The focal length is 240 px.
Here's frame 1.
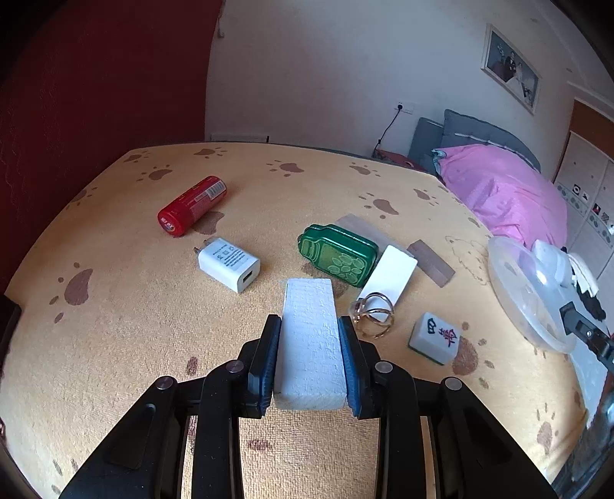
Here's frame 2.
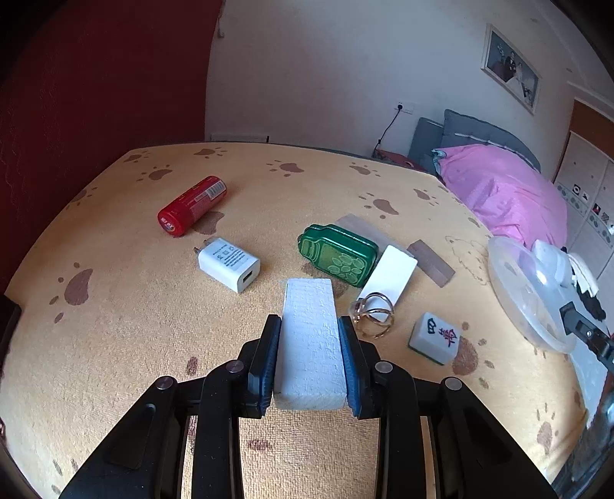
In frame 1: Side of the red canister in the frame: left.
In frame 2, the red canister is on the left.
